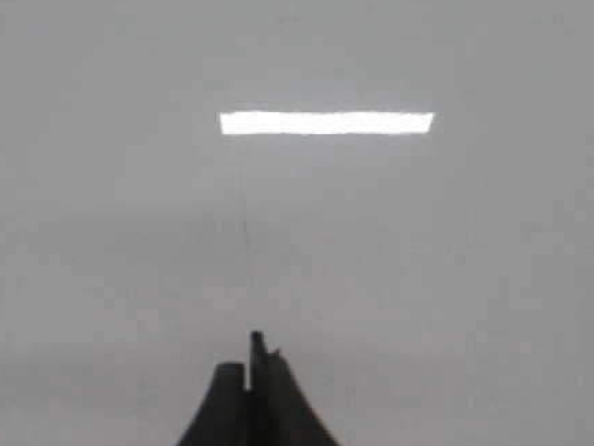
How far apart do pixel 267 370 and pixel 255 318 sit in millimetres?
204

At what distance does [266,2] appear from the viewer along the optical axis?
30.2cm

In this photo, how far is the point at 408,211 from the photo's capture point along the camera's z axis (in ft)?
1.016

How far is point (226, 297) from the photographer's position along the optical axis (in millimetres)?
310

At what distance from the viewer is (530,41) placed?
307 mm

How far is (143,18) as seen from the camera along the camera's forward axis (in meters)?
0.301

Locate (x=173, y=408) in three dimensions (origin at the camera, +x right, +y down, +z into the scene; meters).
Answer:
(-0.058, 0.088, 0.314)

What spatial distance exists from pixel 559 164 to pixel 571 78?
0.038 metres

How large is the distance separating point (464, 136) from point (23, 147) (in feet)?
0.657

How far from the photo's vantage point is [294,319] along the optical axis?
311 millimetres

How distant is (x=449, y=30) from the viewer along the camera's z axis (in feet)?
1.003

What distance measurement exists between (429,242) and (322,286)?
2.04 inches

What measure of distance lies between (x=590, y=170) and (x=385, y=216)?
9.1 cm

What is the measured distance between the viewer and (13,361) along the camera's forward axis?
0.310 meters

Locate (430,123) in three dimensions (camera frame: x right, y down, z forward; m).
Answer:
(0.059, -0.044, 0.308)

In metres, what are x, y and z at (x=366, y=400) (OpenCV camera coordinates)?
(0.032, 0.082, 0.315)

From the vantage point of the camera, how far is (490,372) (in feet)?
1.036

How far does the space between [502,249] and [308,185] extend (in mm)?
91
